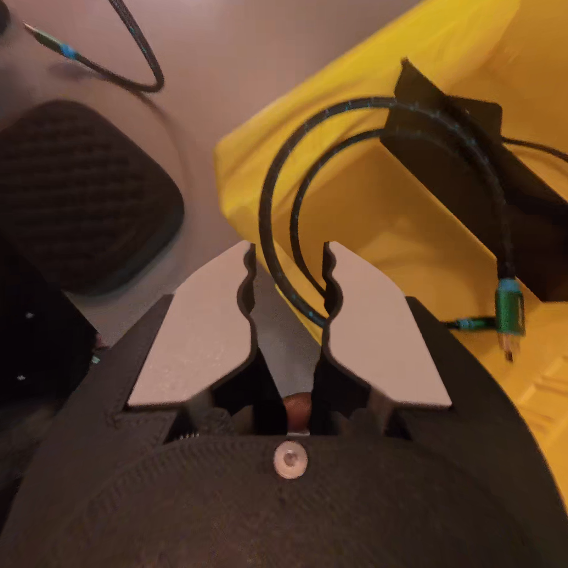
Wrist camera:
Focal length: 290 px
If I'm looking through this camera, how far away is the grey table located at column 245, row 15?
a) 28 centimetres
b) 102 centimetres
c) 54 centimetres

a) 28 centimetres

What's the camera's distance to the black switch located at column 524, row 214?
a) 33 centimetres
b) 5 centimetres
c) 9 centimetres
d) 17 centimetres

d) 17 centimetres

Is it the case that point column 258, row 280 is closer to the camera than point column 2, row 99?
a) No
b) Yes

b) Yes

If I'm looking through this camera, how far away is the yellow bin located at column 429, row 44?
a) 38 centimetres
b) 18 centimetres
c) 82 centimetres
d) 8 centimetres

b) 18 centimetres

Hey, which is nearer the camera, point column 490, row 221 or point column 394, row 58?
a) point column 490, row 221
b) point column 394, row 58

b) point column 394, row 58

Estimate depth: point column 313, row 391.
a) 12 centimetres
b) 7 centimetres
c) 21 centimetres
d) 38 centimetres

c) 21 centimetres

I need to know which of point column 202, row 202 and point column 393, row 74 is farther from the camera.
a) point column 202, row 202
b) point column 393, row 74

a) point column 202, row 202

